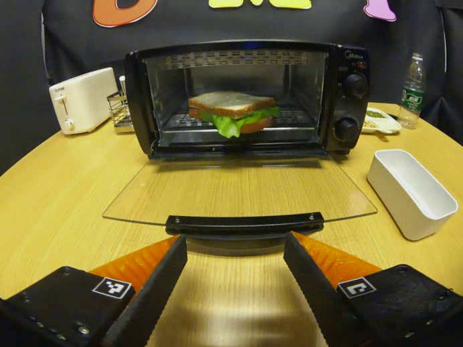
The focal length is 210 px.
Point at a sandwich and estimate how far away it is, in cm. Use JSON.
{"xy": [239, 113], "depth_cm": 26.7}
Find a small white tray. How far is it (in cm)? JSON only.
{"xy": [405, 195], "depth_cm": 16.3}
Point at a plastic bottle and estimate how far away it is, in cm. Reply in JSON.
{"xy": [415, 85], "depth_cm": 33.4}
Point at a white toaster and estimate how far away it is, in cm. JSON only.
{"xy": [78, 95], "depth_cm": 37.6}
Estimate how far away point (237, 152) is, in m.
0.298
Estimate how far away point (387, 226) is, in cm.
17.8
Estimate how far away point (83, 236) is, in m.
0.179
